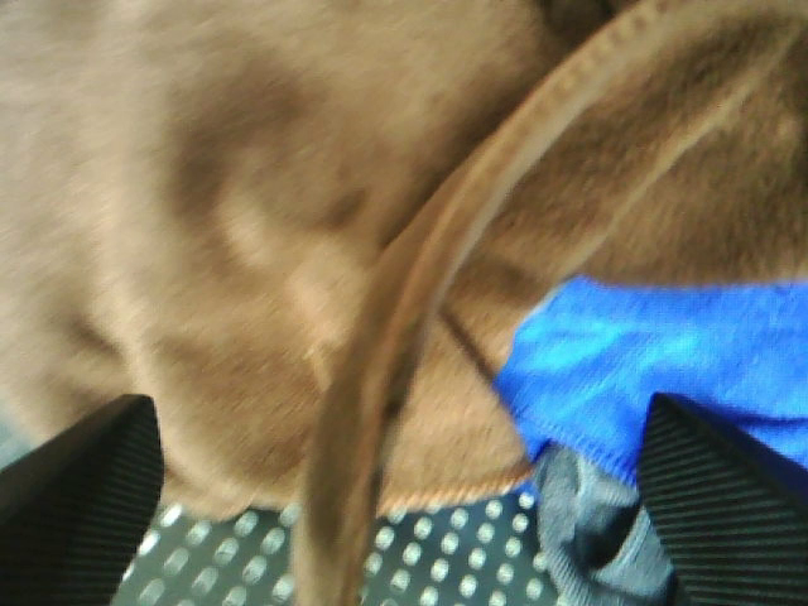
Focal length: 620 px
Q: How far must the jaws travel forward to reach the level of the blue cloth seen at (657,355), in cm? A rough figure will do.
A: Looking down the gripper's axis, the fingertips are behind the blue cloth seen at (657,355) by 5 centimeters.
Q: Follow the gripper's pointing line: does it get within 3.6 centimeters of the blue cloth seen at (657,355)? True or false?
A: false
